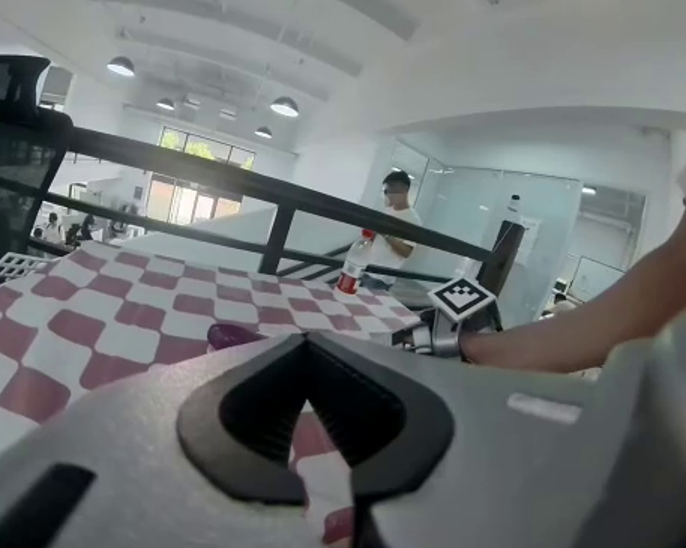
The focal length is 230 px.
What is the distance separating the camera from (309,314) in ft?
1.89

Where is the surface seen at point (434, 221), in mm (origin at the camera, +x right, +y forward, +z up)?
(1921, 4593, 1031)

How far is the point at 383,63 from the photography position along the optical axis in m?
2.81

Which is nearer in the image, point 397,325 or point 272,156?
point 397,325

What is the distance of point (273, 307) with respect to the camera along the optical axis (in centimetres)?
54.2

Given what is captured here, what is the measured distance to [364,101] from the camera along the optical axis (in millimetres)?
3246

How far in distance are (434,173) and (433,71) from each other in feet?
8.22

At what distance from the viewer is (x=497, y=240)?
5.522ft

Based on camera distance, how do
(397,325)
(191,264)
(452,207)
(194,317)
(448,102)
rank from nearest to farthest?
(194,317)
(191,264)
(397,325)
(448,102)
(452,207)

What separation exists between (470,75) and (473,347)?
279.5cm

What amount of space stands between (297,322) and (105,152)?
0.73 m

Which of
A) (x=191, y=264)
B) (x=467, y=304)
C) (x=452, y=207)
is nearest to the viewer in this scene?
(x=467, y=304)

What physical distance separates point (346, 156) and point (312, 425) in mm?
4395

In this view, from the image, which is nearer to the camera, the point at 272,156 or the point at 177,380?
the point at 177,380

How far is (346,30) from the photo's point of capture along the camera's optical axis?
90.83 inches

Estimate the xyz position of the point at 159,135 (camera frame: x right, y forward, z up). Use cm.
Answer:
(-452.6, 381.8, 334.4)

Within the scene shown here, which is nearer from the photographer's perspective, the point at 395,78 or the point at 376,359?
the point at 376,359

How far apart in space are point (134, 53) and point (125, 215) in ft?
17.96

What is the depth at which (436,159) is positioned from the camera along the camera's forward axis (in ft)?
14.24

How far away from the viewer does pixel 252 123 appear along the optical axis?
4.70 meters

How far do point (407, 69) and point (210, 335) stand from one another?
3.77 meters

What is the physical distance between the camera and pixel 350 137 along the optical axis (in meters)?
3.79

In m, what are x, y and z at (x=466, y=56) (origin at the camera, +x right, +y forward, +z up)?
(1.484, 1.688, 2.225)
